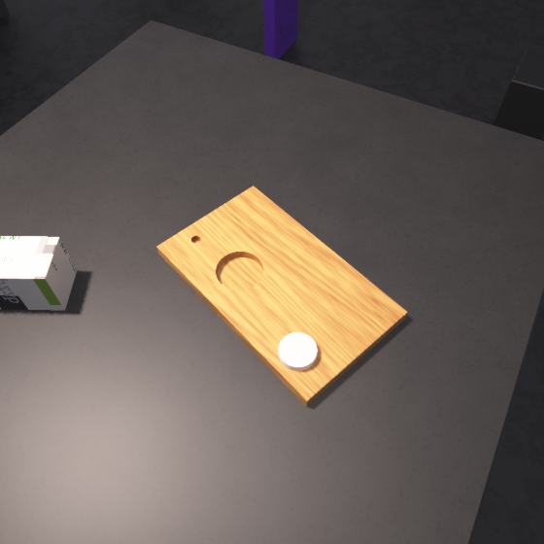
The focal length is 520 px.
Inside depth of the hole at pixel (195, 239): 0.3 in
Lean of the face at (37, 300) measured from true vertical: 0°
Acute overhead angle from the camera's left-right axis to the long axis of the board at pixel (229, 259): 48°
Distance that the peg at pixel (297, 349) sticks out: 0.3 in
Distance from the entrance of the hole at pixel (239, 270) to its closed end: 0.4 in
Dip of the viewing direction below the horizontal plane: 54°
